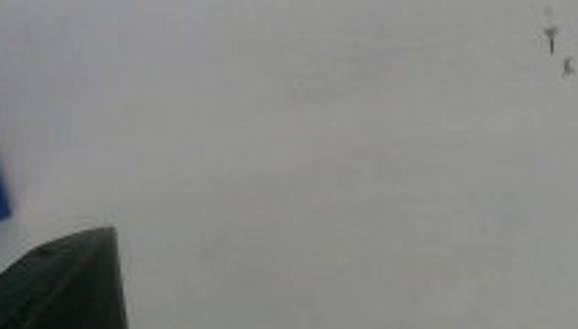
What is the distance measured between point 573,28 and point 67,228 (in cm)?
17.4

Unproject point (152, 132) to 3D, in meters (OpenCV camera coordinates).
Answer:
(-0.044, -0.010, 0.196)

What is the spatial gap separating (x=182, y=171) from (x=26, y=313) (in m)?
0.128

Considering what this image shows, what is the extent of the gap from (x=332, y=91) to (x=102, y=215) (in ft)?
0.286

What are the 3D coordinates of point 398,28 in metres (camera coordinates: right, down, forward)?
(0.034, -0.041, 0.182)

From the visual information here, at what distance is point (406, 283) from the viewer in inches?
7.63

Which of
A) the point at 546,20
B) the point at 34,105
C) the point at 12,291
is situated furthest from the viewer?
the point at 34,105

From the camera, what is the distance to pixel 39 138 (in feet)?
0.661

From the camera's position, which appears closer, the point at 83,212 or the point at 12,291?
the point at 12,291

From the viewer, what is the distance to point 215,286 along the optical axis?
0.662ft

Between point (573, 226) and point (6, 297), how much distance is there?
0.168m

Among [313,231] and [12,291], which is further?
[313,231]

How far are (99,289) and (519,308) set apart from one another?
0.149 m

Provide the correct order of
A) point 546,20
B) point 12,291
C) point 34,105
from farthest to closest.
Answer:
1. point 34,105
2. point 546,20
3. point 12,291

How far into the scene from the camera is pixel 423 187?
189 mm

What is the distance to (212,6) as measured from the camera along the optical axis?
0.618 ft

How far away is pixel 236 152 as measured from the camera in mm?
194

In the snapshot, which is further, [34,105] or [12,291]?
[34,105]

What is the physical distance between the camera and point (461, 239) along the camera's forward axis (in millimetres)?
190

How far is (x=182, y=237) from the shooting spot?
201mm

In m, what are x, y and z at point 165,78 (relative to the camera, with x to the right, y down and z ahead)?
(-0.038, -0.027, 0.193)

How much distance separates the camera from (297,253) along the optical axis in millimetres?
197
